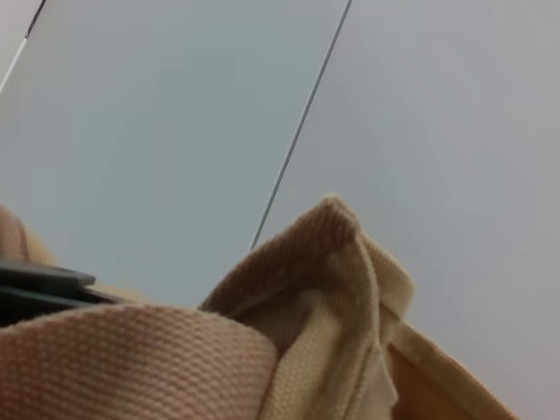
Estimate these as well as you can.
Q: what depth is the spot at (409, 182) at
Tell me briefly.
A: Roughly 69.1 centimeters.
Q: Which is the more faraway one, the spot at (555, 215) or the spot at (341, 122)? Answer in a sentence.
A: The spot at (341, 122) is further.
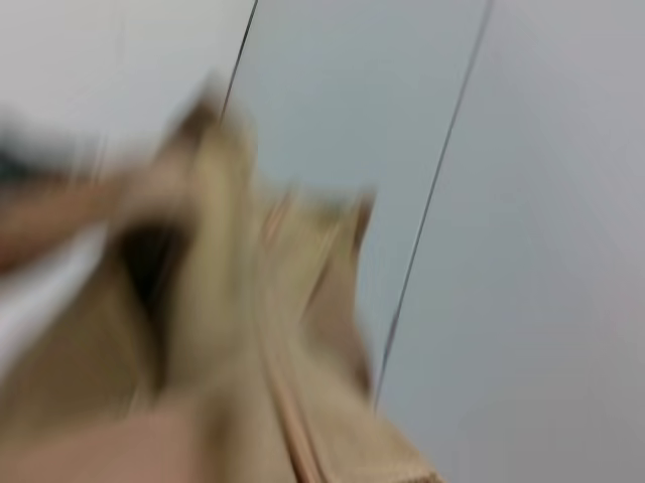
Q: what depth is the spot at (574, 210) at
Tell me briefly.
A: Roughly 56.1 centimeters.
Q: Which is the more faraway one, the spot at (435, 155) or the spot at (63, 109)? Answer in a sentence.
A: The spot at (63, 109) is further.
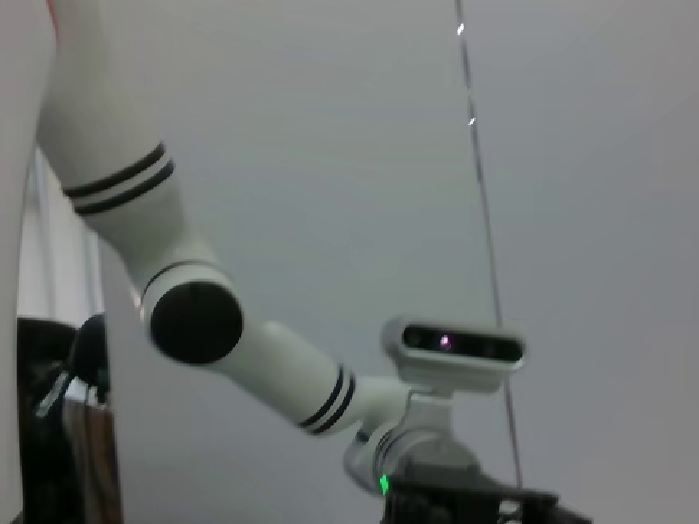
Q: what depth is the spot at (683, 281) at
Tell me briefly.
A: Roughly 92.0 centimeters.
